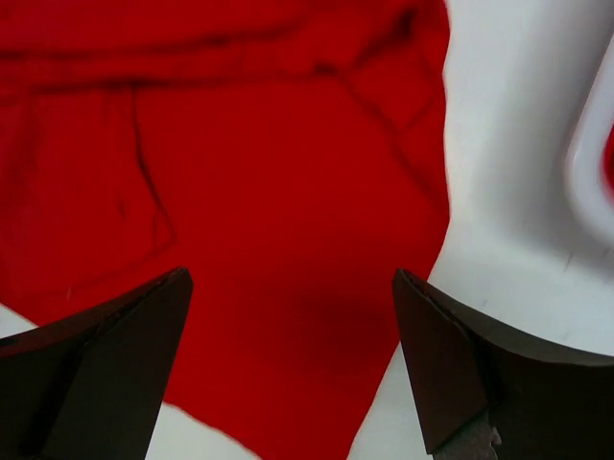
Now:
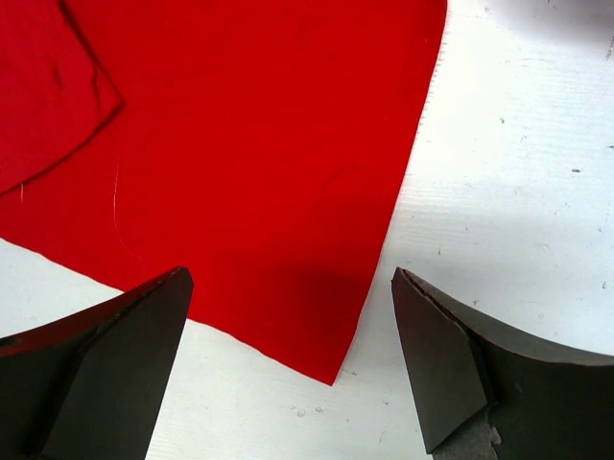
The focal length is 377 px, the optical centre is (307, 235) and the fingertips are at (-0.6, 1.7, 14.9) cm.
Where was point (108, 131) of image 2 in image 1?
[158, 258]
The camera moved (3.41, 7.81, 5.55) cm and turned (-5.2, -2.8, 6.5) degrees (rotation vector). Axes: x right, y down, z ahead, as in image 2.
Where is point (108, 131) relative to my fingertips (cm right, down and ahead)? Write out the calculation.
Same point in image 1: (158, 258)
Lens distortion: small
Without the rotation = (158, 258) rotated by (5.2, 2.8, -6.5) degrees = (181, 239)
Parallax in y = 239 - 131 = 108 px
Pixels from centre = 239 - 235 = 4 px
Depth = (focal length * move down - pixels from centre * move ahead) / parallax = (377 * 7.81 - 4 * 5.55) / 108 = (2944.37 - 22.2) / 108 = 2922.17 / 108 = 27.1 cm
Right of the camera: about -14.5 cm
Down from the camera: about -7.5 cm
Offset = (right, down, depth) - fingertips = (-14.5, -7.5, 27.1) - (-0.6, 1.7, 14.9) = (-13.9, -9.2, 12.2) cm
Between the fingers? no
